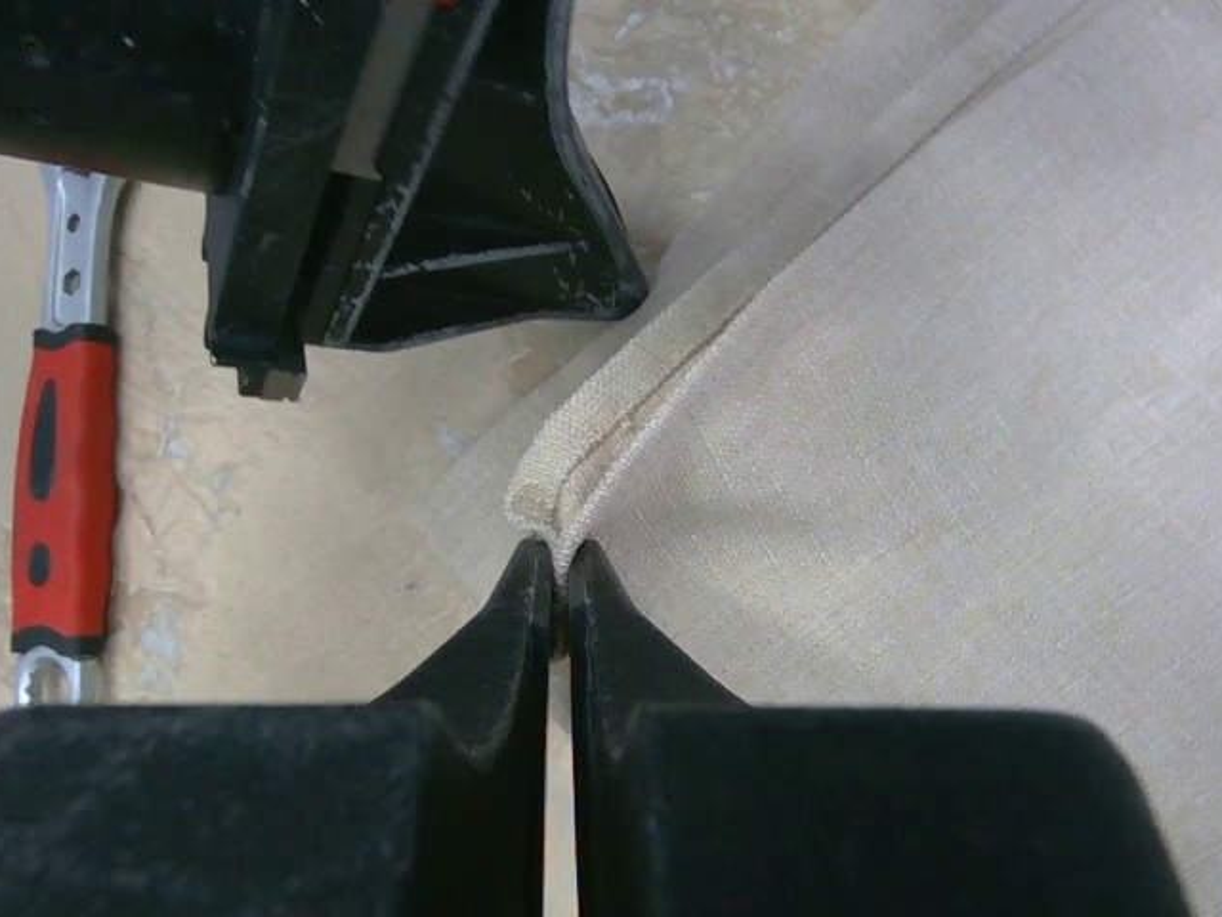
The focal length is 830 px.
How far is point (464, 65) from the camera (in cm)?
10.6
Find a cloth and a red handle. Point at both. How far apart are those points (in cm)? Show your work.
Cloth: pixel (949, 459), depth: about 17.8 cm
Red handle: pixel (67, 501), depth: about 26.4 cm
Offset across the image: about 24.3 cm
Depth offset = 26.4 - 17.8 = 8.6 cm
Distance = sqrt(offset across the image^2 + depth offset^2) = sqrt(24.3^2 + 8.6^2) = 25.8 cm
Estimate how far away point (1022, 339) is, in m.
0.175
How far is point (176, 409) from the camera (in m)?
0.268
